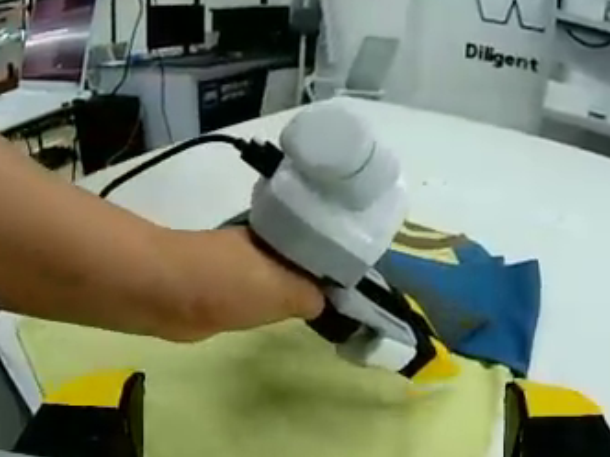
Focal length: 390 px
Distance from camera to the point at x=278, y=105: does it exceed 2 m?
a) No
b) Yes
b
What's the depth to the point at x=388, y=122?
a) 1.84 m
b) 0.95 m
b
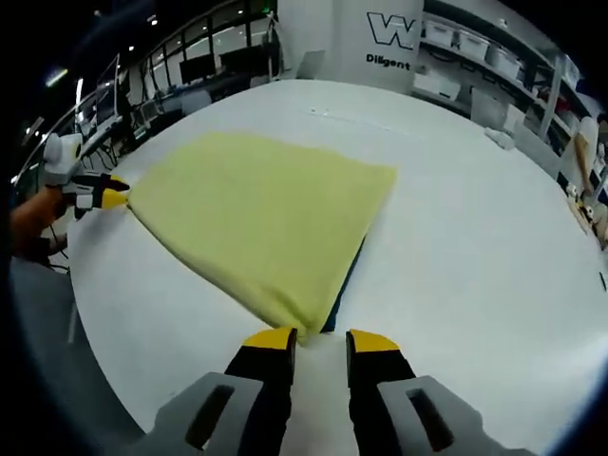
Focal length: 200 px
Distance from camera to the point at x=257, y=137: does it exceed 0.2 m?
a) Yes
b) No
a
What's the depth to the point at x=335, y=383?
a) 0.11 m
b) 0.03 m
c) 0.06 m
a
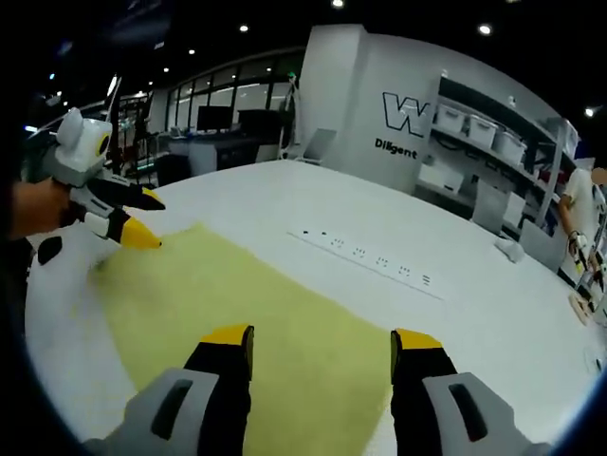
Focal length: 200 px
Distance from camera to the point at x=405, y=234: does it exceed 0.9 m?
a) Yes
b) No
b
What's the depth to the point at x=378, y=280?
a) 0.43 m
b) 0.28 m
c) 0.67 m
b
